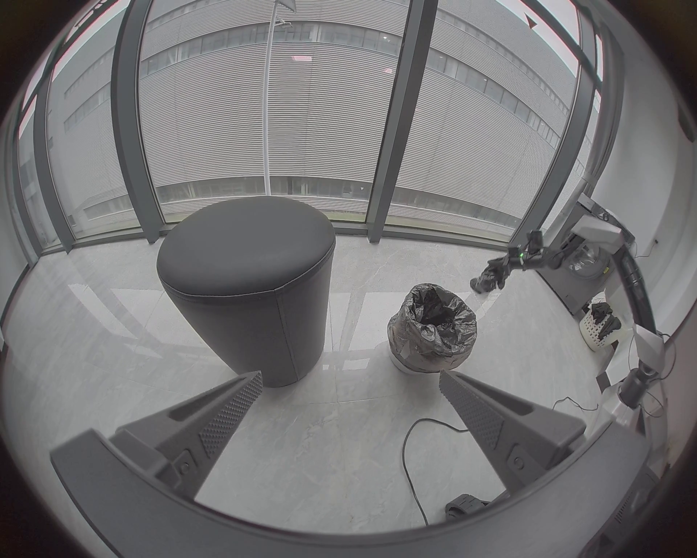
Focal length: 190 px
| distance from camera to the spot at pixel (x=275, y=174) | 90.1 centimeters |
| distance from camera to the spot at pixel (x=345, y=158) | 89.1 centimeters |
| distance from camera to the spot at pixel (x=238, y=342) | 27.8 centimeters |
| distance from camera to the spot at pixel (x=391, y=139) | 75.2 centimeters |
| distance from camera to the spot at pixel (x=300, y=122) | 72.5 centimeters |
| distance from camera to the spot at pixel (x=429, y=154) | 89.3 centimeters |
